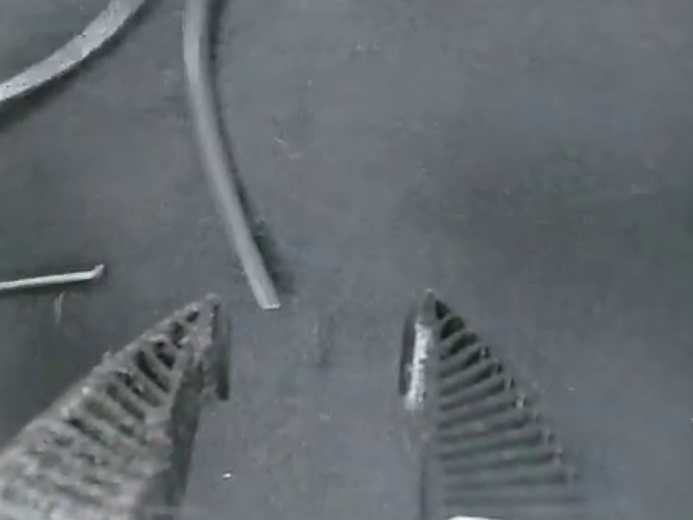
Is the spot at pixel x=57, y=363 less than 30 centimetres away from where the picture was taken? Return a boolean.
True
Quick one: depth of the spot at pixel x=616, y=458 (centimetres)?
Roughly 19.8 centimetres.
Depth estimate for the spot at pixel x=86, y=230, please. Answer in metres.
Roughly 0.194 metres.
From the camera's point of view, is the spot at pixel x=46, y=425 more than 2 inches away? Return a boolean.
True
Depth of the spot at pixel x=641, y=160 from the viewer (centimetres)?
Roughly 19.0 centimetres.
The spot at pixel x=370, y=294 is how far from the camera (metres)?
Roughly 0.195 metres.
